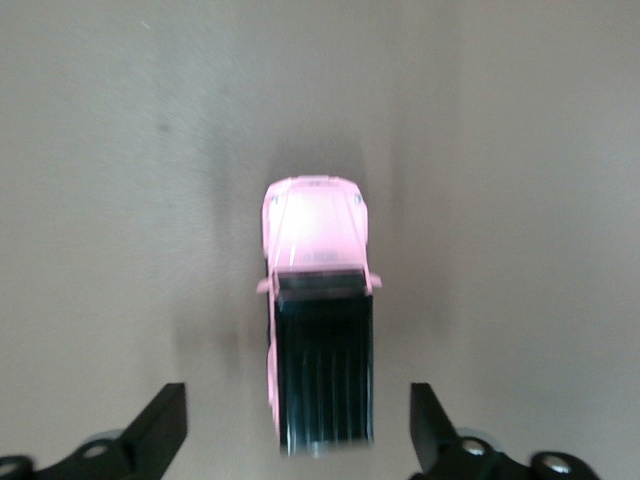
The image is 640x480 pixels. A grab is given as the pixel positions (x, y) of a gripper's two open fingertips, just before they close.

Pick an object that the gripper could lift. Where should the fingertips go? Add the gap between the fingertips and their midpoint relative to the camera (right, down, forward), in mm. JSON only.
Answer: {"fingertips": [[244, 300], [382, 296]], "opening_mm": 61, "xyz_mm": [-3, 24, 172]}

